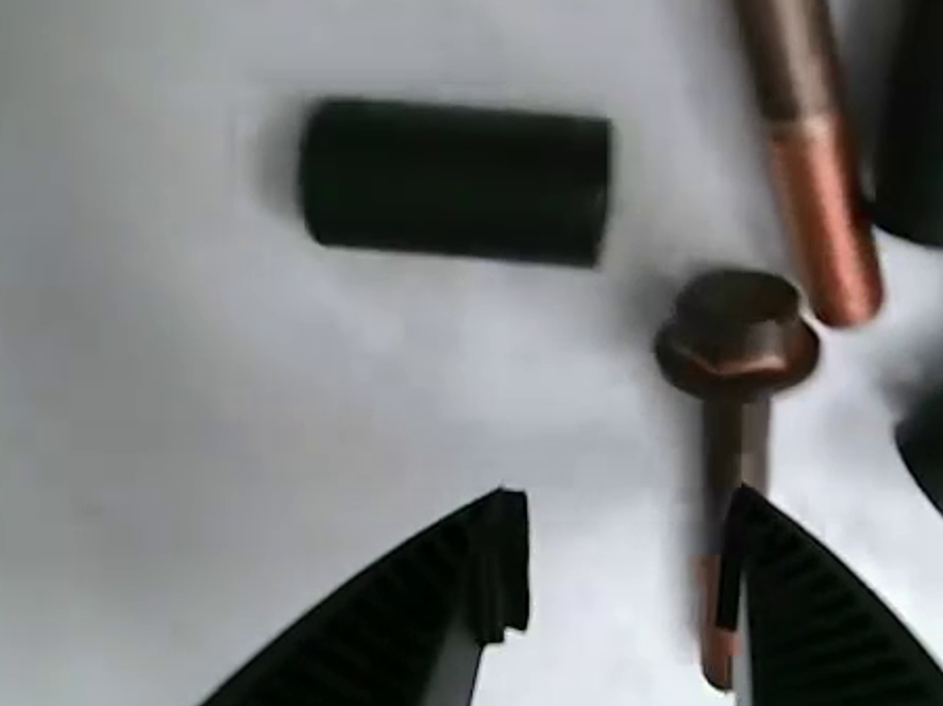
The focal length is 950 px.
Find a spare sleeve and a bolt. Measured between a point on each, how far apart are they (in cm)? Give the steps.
Spare sleeve: pixel (458, 183), depth ~ 11.6 cm
Bolt: pixel (736, 389), depth ~ 12.6 cm
Difference across the image ~ 4.4 cm
Depth difference = 12.6 - 11.6 = 1.0 cm
Total distance = sqrt(difference across the image**2 + depth difference**2) = sqrt(4.4**2 + 1.0**2) = 4.5 cm
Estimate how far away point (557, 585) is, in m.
0.163
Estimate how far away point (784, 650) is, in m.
0.097
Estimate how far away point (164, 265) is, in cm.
13.9
